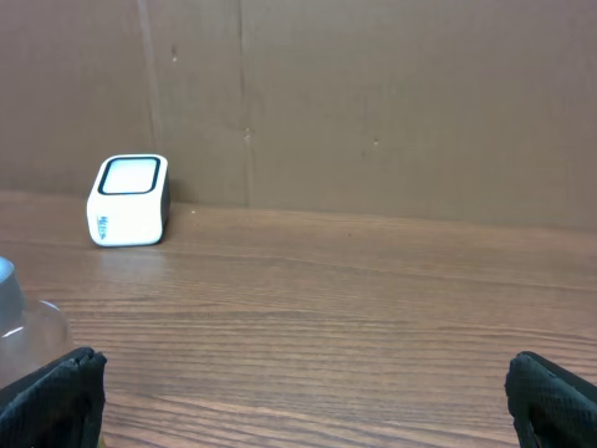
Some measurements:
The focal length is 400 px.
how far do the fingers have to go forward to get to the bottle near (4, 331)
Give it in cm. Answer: about 6.9 cm
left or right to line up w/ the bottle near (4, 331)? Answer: left
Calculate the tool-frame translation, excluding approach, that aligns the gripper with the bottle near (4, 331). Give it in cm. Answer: left 13.9 cm, down 4.7 cm
